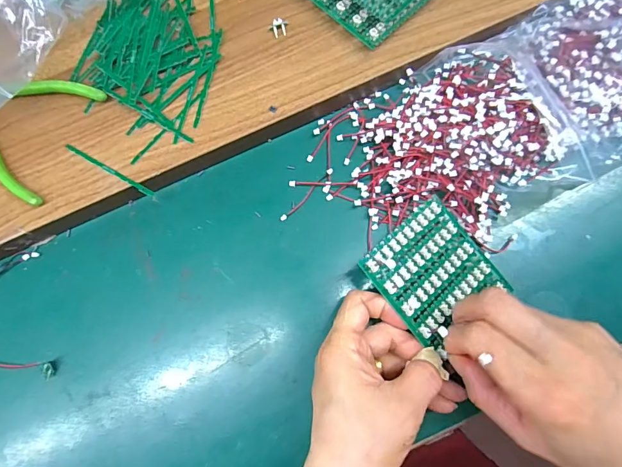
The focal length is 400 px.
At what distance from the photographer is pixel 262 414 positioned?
285 millimetres

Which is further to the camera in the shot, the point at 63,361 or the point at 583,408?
the point at 63,361

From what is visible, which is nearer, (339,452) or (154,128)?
(339,452)

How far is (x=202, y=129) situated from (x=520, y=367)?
0.259 meters

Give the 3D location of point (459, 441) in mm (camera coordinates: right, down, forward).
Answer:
(143, 204, 408)

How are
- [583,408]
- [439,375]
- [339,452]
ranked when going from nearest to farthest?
[583,408], [339,452], [439,375]

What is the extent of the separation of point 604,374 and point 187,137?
0.292 m

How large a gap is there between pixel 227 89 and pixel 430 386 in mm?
256

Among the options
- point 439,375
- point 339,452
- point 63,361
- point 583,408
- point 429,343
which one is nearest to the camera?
point 583,408

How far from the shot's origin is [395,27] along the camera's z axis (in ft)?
1.030

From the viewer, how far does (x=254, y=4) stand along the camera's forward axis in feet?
1.089

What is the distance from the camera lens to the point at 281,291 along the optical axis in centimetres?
30.7

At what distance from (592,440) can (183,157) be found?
29.5 cm

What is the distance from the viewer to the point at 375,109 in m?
0.335

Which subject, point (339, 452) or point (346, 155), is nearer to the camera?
point (339, 452)

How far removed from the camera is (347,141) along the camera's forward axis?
1.081 feet

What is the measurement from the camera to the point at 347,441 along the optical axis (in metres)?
0.217

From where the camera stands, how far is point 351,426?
219mm

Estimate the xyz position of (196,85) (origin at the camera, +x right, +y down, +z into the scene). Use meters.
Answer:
(-0.094, -0.120, 0.314)

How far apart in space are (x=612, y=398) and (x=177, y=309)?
10.62 inches

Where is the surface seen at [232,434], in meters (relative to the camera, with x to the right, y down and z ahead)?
(-0.057, 0.144, 0.283)

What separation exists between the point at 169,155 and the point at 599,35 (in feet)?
1.097

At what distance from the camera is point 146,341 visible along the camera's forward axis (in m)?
0.306
